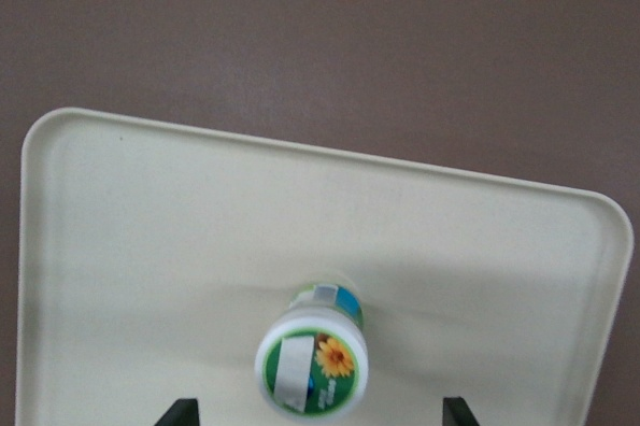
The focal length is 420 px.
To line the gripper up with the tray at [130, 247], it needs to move 5.4 inches left.
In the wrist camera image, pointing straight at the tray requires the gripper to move up.
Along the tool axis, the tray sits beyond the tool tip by 4.9 inches.
